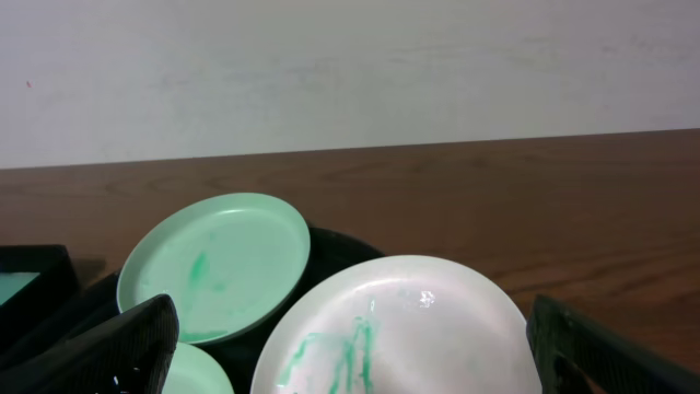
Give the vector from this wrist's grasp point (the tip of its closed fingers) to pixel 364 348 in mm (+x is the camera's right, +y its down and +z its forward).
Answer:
(13, 75, 158)

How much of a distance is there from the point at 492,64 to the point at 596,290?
1.127ft

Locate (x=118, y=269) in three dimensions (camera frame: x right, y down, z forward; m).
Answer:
(-0.257, 0.084, 0.397)

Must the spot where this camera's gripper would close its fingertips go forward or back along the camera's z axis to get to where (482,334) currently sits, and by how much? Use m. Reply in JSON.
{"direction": "forward", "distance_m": 0.149}

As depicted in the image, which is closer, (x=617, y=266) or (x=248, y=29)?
(x=617, y=266)

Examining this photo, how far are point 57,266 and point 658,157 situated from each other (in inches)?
27.99

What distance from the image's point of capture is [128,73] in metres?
0.602

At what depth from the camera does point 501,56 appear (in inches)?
19.65

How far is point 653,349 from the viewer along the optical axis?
24.1 centimetres

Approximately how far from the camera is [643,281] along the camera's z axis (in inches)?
11.41

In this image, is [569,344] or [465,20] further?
[465,20]

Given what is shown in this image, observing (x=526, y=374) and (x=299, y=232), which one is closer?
(x=526, y=374)

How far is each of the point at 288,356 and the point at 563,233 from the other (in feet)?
0.943

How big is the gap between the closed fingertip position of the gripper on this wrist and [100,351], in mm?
55

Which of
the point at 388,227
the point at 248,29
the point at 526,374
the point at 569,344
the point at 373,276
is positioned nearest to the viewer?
the point at 569,344

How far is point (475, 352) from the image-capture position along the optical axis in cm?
23.5

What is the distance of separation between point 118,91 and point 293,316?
0.572 m

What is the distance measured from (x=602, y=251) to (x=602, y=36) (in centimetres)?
31.8

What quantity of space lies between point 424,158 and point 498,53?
0.178 meters

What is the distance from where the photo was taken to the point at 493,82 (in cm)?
51.8

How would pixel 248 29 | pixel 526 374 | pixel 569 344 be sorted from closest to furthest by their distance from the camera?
pixel 569 344, pixel 526 374, pixel 248 29

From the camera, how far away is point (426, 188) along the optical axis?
461 mm

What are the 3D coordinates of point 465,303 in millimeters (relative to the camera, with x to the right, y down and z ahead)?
(88, 80, 263)

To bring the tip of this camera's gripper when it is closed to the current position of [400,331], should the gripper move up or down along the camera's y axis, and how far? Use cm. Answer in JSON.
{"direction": "down", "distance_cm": 6.5}

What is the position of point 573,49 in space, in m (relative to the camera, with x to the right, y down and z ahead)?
(0.311, -0.200, 0.482)

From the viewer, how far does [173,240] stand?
378mm

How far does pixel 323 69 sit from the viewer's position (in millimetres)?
547
